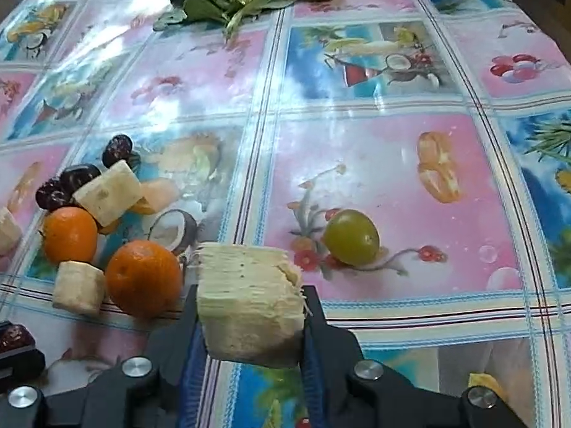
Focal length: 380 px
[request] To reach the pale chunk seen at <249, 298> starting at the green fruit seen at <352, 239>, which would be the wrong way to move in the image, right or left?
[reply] Right
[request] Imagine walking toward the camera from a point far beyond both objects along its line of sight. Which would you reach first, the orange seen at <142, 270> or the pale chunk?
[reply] The orange
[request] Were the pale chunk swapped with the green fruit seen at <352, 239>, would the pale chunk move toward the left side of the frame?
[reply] No
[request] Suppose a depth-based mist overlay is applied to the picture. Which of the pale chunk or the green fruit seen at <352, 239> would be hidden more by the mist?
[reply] The green fruit
